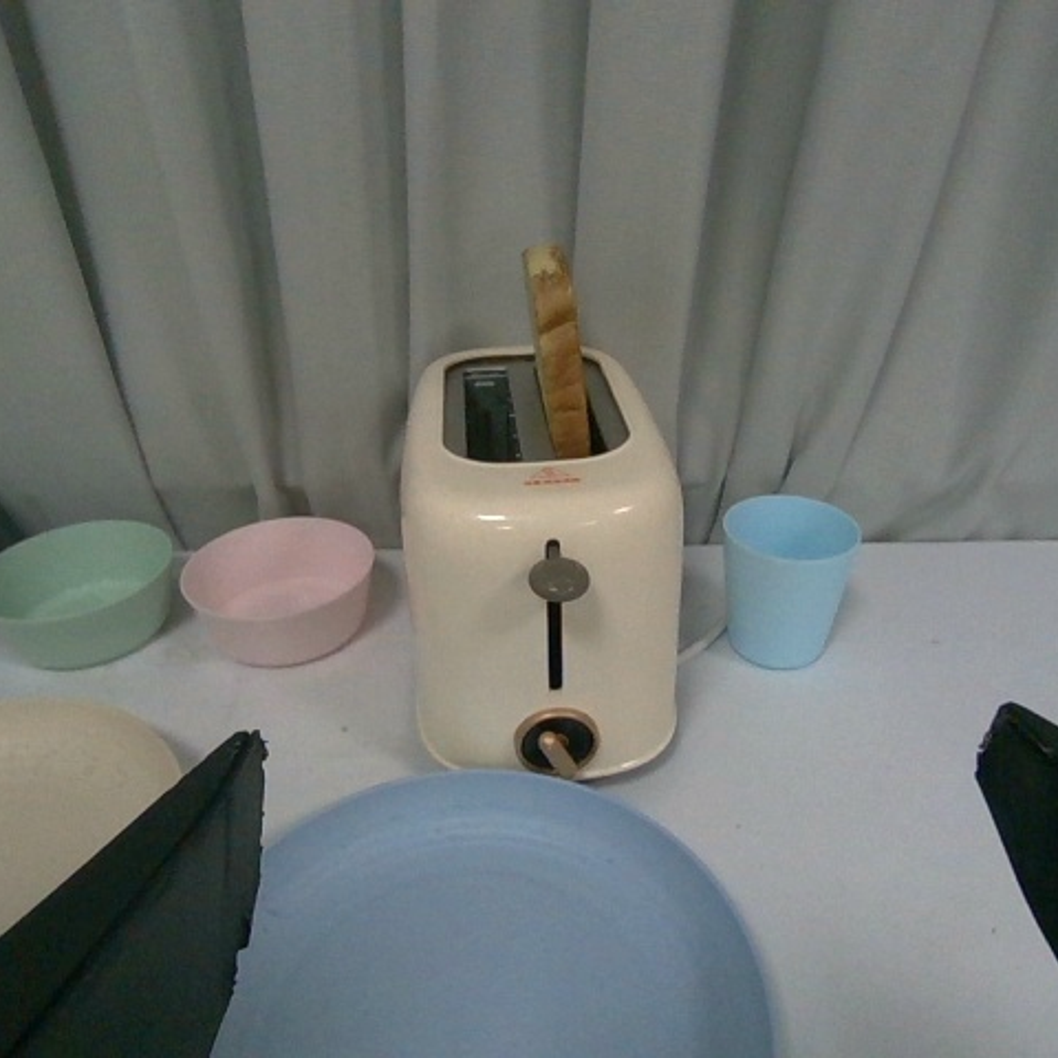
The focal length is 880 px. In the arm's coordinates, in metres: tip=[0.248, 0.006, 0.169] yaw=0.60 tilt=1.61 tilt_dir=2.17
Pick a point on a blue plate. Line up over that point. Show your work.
Blue plate: pixel (494, 915)
Going straight down, the gripper lands: below the image
Gap right in the image ≈ -0.025 m
Gap up in the image ≈ 0.174 m
Image right, in the arm's axes = (cos(yaw), sin(yaw)) = (cos(0.60), sin(0.60)) = (0.825, 0.565)
Image up, in the arm's axes = (-sin(yaw), cos(yaw)) = (-0.565, 0.825)
Move = gap right · image right + gap up · image up = -0.025 · (0.825, 0.565) + 0.174 · (-0.565, 0.825) = (-0.119, 0.129) m
Target = tip + move = (0.248, 0.006) + (-0.119, 0.129) = (0.129, 0.135) m
Distance to move = √((-0.119)² + 0.129²) = 0.176 m
Lined up before moving (within 0.02 m)? 0.176 ≥ 0.02, so no
